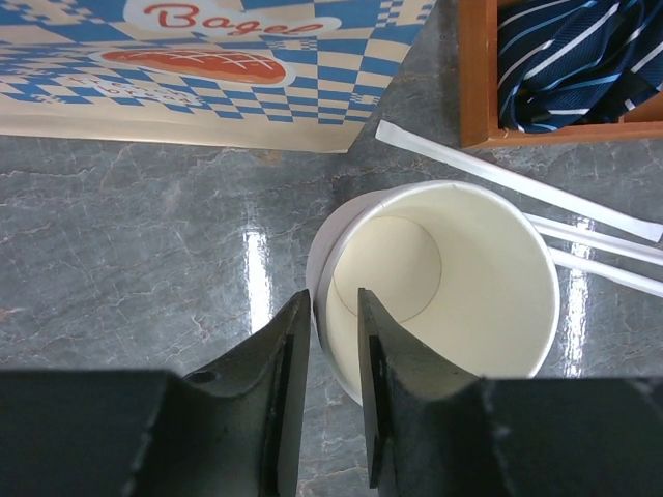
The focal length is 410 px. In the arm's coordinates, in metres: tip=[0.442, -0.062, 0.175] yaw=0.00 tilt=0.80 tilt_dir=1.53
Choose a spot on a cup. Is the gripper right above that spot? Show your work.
Cup: at (454, 261)
Going straight down, the gripper lands at: (332, 300)
Error right in the image ≈ 0.064 m
Error up in the image ≈ 0.007 m
Image right, in the arm's axes = (cos(yaw), sin(yaw)) = (cos(0.00), sin(0.00)) = (1.000, 0.000)
Image up, in the arm's axes = (-sin(yaw), cos(yaw)) = (0.000, 1.000)
Move = error right × image right + error up × image up = 0.064 × (1.000, 0.000) + 0.007 × (0.000, 1.000) = (0.064, 0.007) m
New position = tip + move = (0.442, -0.062) + (0.064, 0.007) = (0.506, -0.055) m
Length of the move = √(0.064² + 0.007²) = 0.064 m
Lined up (within 0.02 m)? 0.064 ≥ 0.02, so no
